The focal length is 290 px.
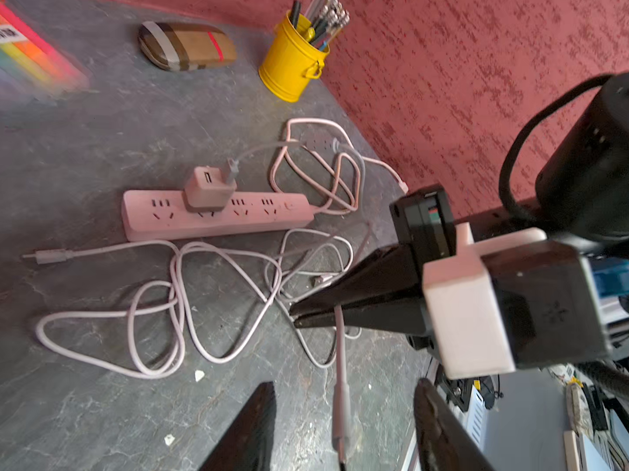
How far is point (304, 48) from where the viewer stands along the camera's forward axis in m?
0.520

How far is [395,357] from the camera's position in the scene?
0.440 m

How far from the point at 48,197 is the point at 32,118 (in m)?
0.087

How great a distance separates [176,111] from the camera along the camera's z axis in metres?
0.426

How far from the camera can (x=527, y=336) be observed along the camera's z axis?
8.0 cm

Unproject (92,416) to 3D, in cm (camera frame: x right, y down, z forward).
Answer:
(-16.2, 12.5, 24.0)

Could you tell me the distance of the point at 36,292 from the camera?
10.09 inches

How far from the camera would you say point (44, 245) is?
27.4 cm

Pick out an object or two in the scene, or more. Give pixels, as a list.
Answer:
- charging cable (339, 377)

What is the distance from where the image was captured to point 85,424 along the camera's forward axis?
0.236 m

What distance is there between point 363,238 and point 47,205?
0.409 meters

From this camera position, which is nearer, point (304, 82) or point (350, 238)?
point (350, 238)

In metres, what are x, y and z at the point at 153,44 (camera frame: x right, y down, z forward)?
(-0.217, -0.246, 0.422)

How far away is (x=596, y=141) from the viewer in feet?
0.398

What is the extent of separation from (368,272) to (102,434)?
0.758ft

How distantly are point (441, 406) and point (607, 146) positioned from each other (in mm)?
132

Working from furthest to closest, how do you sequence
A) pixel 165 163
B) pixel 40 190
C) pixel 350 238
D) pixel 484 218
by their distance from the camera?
pixel 350 238 > pixel 165 163 > pixel 40 190 > pixel 484 218

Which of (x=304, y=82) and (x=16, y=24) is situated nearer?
(x=16, y=24)
